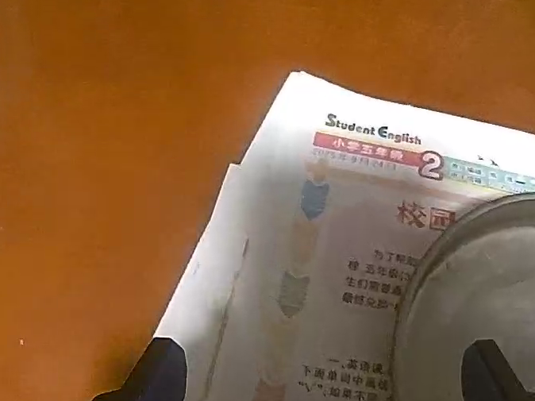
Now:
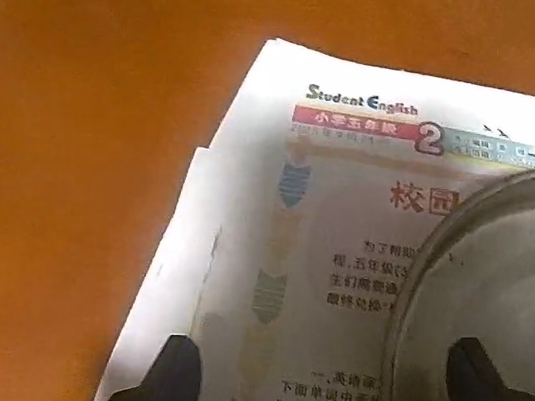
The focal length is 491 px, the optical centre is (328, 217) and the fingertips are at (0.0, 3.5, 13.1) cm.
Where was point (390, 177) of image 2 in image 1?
[396, 197]
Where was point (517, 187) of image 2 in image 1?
[504, 209]
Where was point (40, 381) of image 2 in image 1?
[81, 367]
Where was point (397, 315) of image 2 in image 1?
[402, 313]
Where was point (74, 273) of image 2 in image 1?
[114, 271]
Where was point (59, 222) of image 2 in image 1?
[98, 226]
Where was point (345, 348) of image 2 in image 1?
[357, 339]
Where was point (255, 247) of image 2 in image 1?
[280, 252]
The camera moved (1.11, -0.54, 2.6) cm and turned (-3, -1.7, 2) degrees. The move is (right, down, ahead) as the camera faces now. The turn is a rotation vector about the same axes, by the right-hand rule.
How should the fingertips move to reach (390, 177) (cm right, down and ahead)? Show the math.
Same point in image 1: (396, 197)
Lens distortion: small
Corrected for the turn = (396, 197) rotated by (3, 1.7, -2) degrees = (410, 168)
Shift in x = 410 - 390 = 20 px
Pixels from centre = 410 - 328 = 82 px
Depth = (focal length · move right - pixels from centre · move ahead) / shift = (491 · 1.11 - 82 · 2.6) / 20 = (545.01 - 213.2) / 20 = 331.81 / 20 = 16.6 cm
Right of the camera = (x - centre x) · depth / focal length = (390 - 328) · 16.6 / 491 = 2.1 cm
Down from the camera = (y - centre y) · depth / focal length = (177 - 217) · 16.6 / 491 = -1.4 cm
Offset = (right, down, depth) - fingertips = (2.1, -1.4, 16.6) - (0.0, 3.5, 13.1) = (2.1, -4.9, 3.5) cm
Between the fingers? no
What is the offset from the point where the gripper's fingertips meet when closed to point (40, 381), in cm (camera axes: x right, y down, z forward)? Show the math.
Same point in image 1: (81, 367)
Lens distortion: too large to triangulate
Estimated depth ≈ 13.0 cm
Right of the camera ≈ -9.1 cm
Down from the camera ≈ 5.2 cm
Offset = (right, down, depth) - fingertips = (-9.1, 5.2, 13.0) - (0.0, 3.5, 13.1) = (-9.1, 1.7, -0.1) cm
Between the fingers? no
